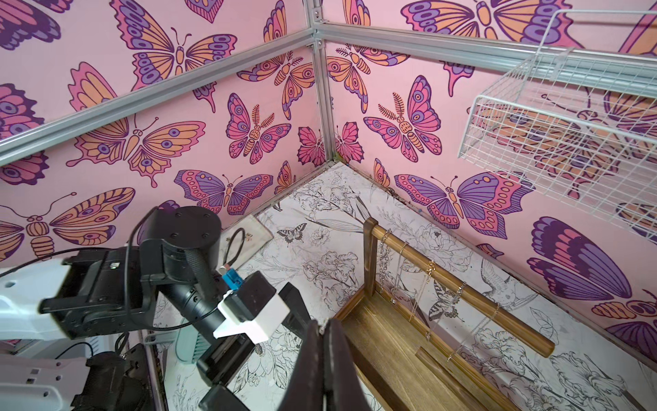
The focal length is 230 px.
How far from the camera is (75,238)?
0.540 m

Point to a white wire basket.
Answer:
(554,124)

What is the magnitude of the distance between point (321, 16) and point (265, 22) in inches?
6.05

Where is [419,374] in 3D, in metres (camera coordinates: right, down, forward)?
(0.180, 0.299, 0.427)

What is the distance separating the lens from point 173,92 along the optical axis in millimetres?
504

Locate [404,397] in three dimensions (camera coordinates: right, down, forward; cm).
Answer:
(14.6, 32.4, 40.8)

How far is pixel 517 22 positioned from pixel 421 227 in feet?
1.408

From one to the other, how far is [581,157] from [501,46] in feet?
0.671

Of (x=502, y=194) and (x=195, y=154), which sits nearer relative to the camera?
(x=502, y=194)

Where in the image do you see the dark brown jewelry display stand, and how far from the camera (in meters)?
[390, 348], 0.459 meters

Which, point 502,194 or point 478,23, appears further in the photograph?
point 502,194

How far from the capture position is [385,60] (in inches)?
21.52

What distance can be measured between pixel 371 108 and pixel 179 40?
479mm

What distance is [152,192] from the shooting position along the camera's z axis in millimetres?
597

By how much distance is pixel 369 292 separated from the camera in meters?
0.510

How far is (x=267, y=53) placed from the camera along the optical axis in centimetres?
58.9

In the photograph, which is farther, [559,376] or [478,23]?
[559,376]

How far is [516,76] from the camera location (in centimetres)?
33.7

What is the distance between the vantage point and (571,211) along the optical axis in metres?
0.402
